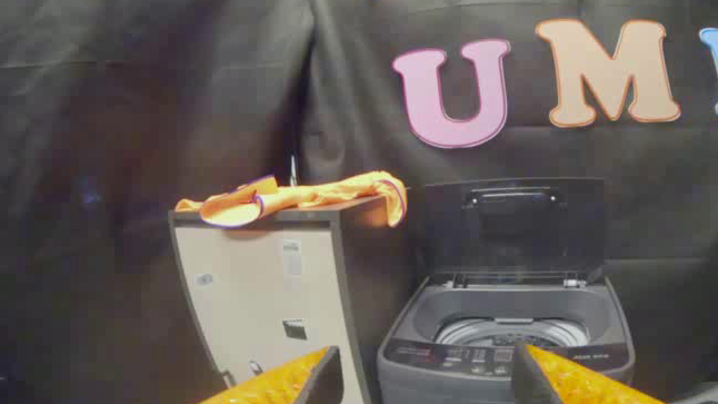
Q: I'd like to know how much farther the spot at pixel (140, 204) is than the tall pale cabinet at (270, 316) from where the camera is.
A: 13.1cm
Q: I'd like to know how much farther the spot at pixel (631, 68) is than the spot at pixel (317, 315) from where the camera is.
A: 10.6cm
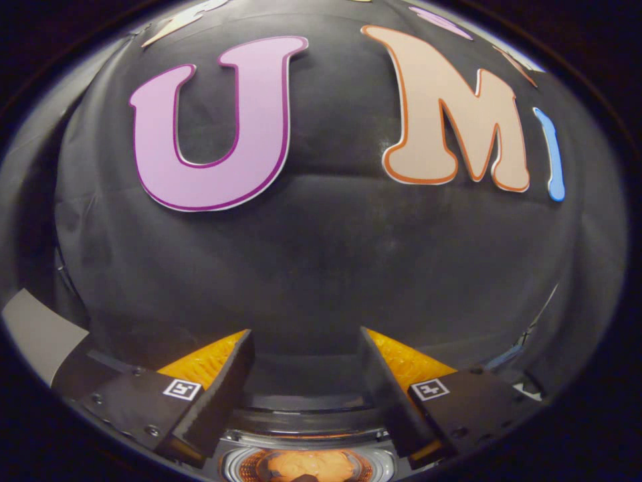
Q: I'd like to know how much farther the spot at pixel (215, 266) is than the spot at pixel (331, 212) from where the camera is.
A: 4.1cm
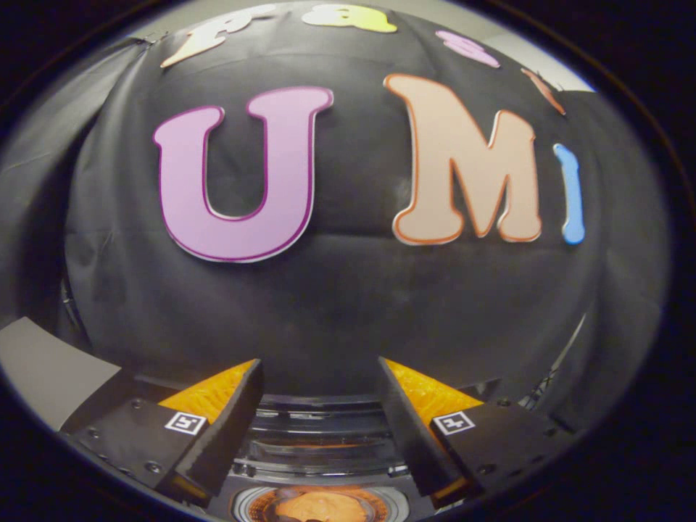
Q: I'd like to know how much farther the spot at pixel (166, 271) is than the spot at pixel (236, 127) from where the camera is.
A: 6.0cm
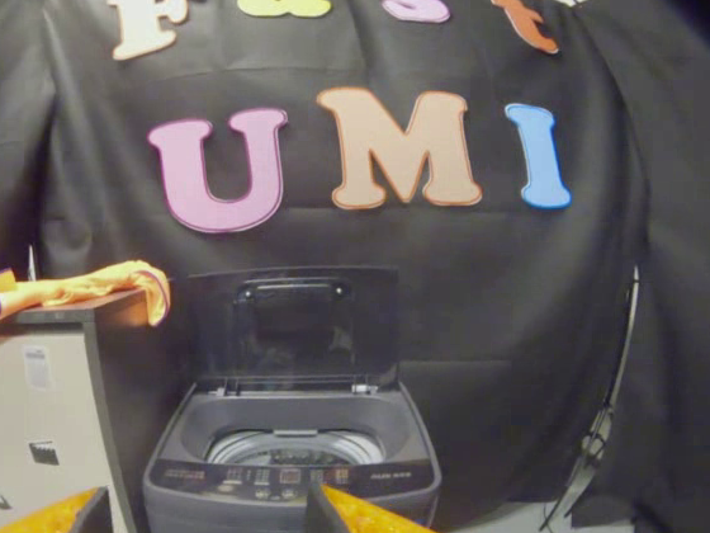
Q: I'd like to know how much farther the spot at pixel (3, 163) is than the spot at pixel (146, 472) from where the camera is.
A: 23.7cm
